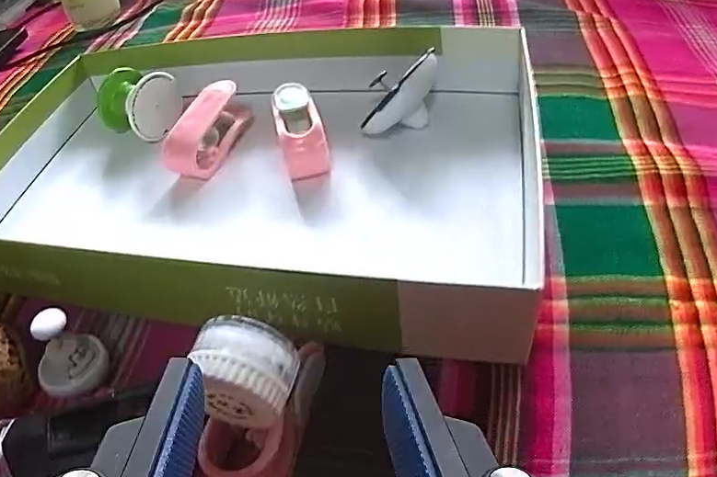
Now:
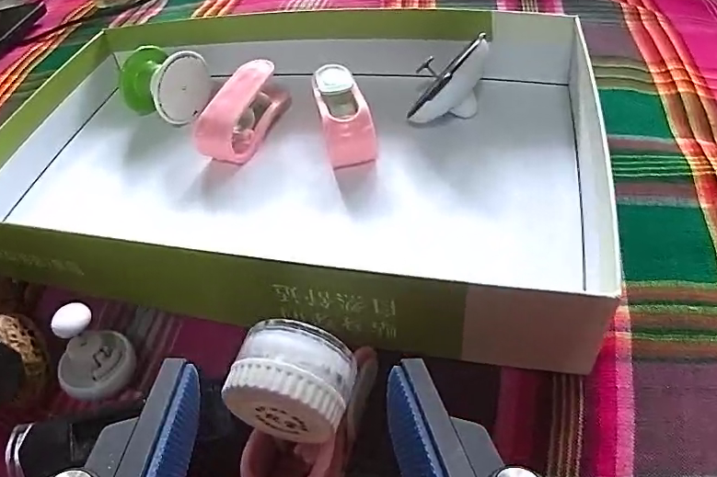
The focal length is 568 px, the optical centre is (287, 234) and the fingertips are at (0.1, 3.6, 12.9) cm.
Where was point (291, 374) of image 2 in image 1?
[235, 363]
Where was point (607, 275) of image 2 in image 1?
[545, 271]
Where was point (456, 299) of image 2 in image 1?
[392, 295]
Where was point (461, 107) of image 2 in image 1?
[412, 118]
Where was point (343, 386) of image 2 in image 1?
[285, 374]
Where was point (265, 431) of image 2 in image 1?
[219, 417]
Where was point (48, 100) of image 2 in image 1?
[29, 122]
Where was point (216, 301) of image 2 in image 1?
[183, 306]
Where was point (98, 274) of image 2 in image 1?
[75, 283]
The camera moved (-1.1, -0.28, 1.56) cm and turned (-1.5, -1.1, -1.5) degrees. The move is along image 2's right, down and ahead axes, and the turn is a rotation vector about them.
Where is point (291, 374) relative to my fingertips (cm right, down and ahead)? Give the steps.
In image 1: (235, 363)
Lens distortion: small
Corrected for the turn = (235, 363) rotated by (1.5, 1.1, 1.5) degrees = (243, 346)
Parallax in x = 243 - 291 = -48 px
Pixels from centre = 243 - 287 = -44 px
Depth = (focal length * move right - pixels from centre * move ahead) / parallax = (568 * (-1.1) - (-44) * 1.56) / (-48) = (-624.8 - (-68.64)) / (-48) = -556.16 / (-48) = 11.6 cm
Right of the camera = (x - centre x) * depth / focal length = (291 - 287) * 11.6 / 568 = 0.1 cm
Down from the camera = (y - centre y) * depth / focal length = (374 - 234) * 11.6 / 568 = 2.9 cm
Offset = (right, down, depth) - fingertips = (0.1, 2.9, 11.6) - (0.1, 3.6, 12.9) = (0.0, -0.7, -1.3) cm
Between the fingers? maybe
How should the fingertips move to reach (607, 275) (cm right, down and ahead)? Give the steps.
In image 1: (545, 271)
Lens distortion: too large to triangulate
Estimated depth ~ 12.7 cm
Right of the camera ~ 8.1 cm
Down from the camera ~ 1.0 cm
Offset = (right, down, depth) - fingertips = (8.1, 1.0, 12.7) - (0.1, 3.6, 12.9) = (8.0, -2.6, -0.2) cm
Between the fingers? no
